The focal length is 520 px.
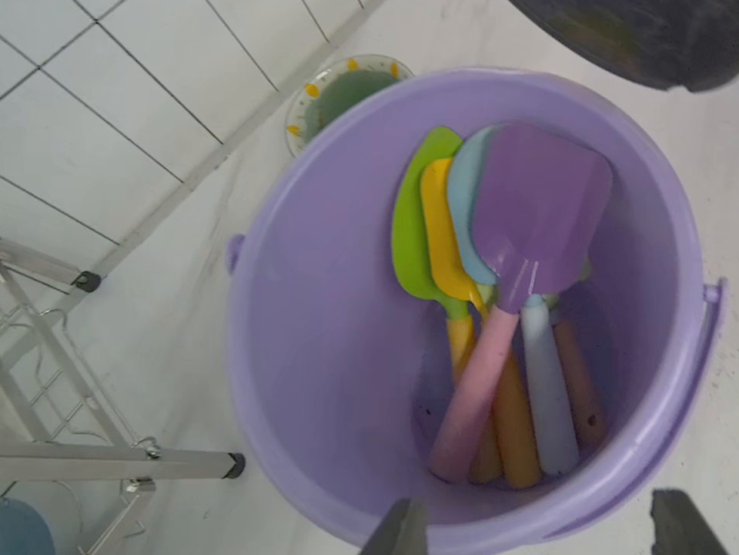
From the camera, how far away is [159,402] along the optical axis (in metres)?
0.465

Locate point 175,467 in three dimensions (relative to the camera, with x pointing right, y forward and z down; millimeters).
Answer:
(-109, 375, 106)

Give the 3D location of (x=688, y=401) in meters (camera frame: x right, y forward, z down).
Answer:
(0.124, 0.184, 0.047)

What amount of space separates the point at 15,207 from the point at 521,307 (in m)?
0.406

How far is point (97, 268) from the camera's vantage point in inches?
21.39

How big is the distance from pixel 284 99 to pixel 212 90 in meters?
0.063

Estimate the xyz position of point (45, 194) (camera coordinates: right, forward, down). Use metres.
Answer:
(-0.244, 0.500, -0.066)

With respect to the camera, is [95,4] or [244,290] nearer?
[244,290]

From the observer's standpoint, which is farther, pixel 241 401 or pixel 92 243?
pixel 92 243

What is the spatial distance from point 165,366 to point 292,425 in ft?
0.835

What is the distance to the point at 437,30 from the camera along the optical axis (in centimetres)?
50.8

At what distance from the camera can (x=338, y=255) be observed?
11.79 inches

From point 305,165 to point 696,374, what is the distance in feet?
0.666

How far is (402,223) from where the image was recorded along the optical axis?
0.301 meters

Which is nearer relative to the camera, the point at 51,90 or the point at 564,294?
the point at 564,294

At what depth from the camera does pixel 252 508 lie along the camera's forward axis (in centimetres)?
40.8

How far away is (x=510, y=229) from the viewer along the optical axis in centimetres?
27.1

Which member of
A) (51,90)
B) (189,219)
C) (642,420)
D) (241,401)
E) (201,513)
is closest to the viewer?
(642,420)

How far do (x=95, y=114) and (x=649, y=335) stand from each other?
46.2 cm

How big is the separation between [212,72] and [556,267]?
401 millimetres

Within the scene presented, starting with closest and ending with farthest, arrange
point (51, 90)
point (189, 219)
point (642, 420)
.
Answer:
point (642, 420) → point (51, 90) → point (189, 219)

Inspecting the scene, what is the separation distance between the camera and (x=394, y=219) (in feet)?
0.993

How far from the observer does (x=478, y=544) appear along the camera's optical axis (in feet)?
0.586
